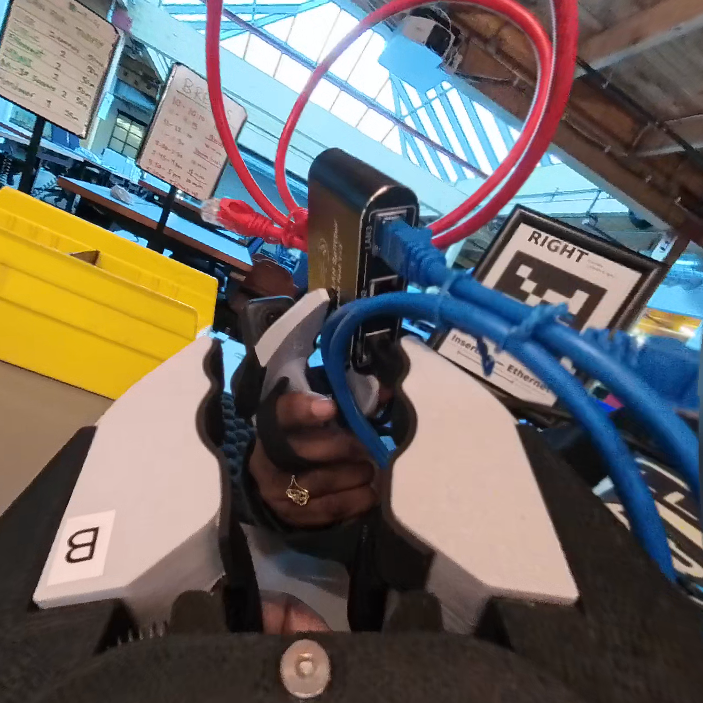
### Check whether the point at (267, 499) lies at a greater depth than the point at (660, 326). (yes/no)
No

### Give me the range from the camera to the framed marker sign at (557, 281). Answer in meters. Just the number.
0.748

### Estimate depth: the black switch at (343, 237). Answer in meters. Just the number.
0.158

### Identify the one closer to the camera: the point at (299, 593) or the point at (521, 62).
point at (299, 593)

